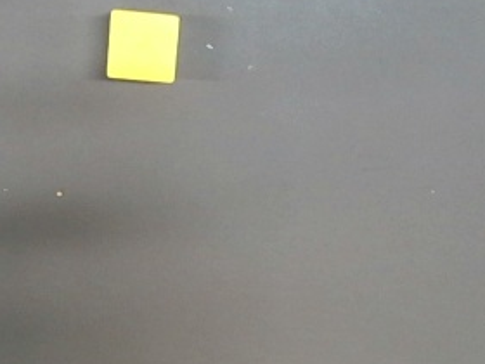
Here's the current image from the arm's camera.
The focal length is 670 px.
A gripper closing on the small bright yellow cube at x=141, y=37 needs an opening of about 5 cm.
